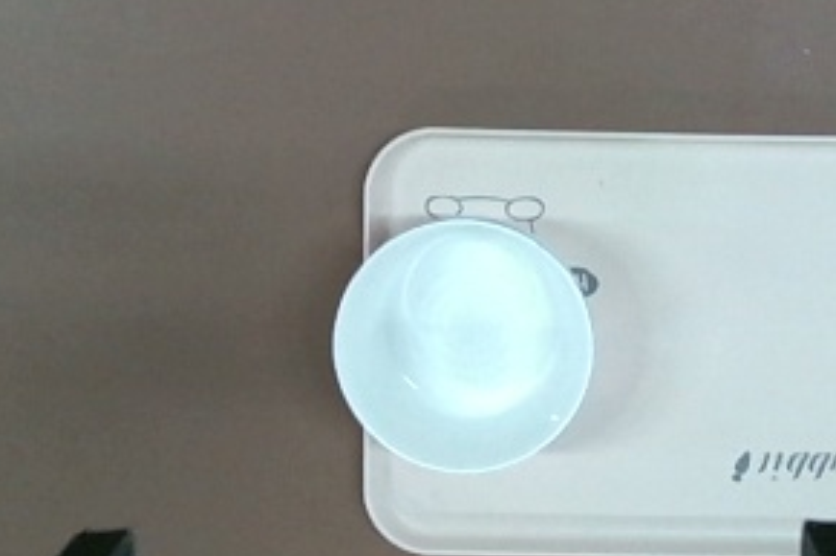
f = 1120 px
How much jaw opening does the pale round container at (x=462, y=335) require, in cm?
11.8 centimetres
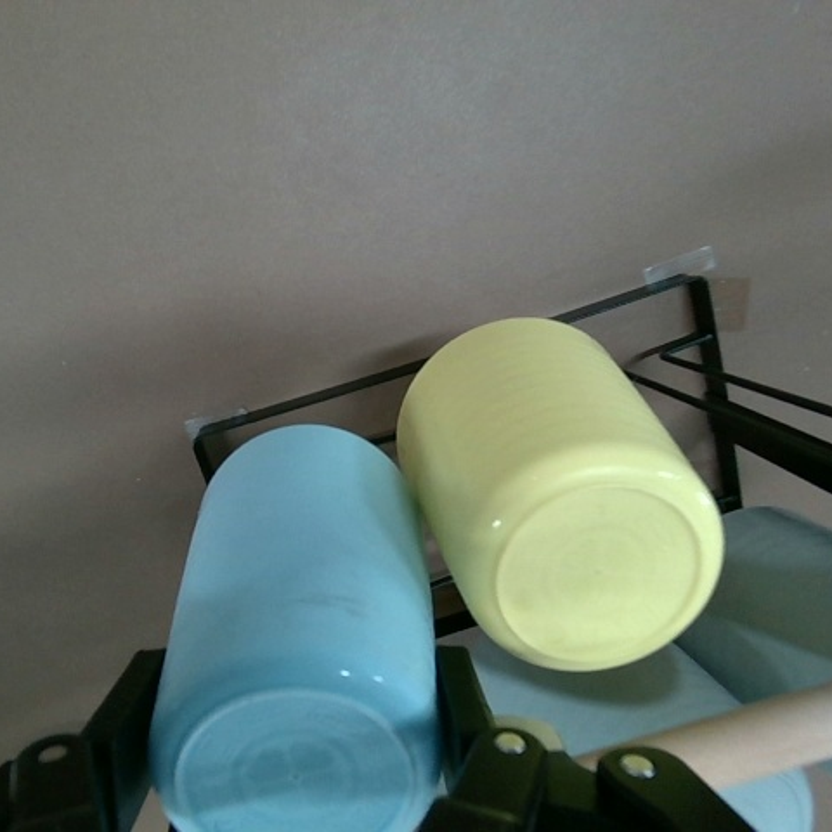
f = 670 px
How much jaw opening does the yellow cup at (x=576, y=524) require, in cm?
5.9 centimetres
